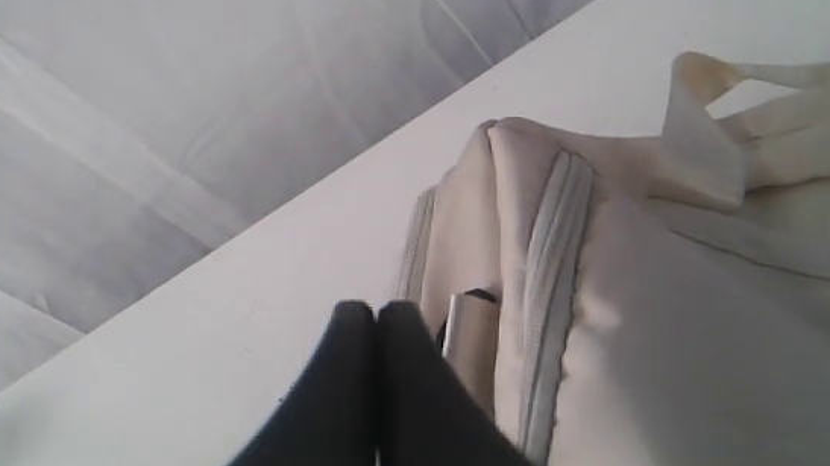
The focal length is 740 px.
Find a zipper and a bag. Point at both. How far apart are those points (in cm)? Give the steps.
Zipper: at (566, 201), depth: about 25.9 cm
Bag: at (650, 330), depth: about 20.9 cm
Gap across the image: about 3.4 cm
Depth gap = 25.9 - 20.9 = 5.0 cm
Straight-line distance = sqrt(gap across the image^2 + depth gap^2) = sqrt(3.4^2 + 5.0^2) = 6.0 cm
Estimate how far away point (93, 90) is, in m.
0.71
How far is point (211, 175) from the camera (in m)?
0.79
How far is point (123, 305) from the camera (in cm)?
88.6
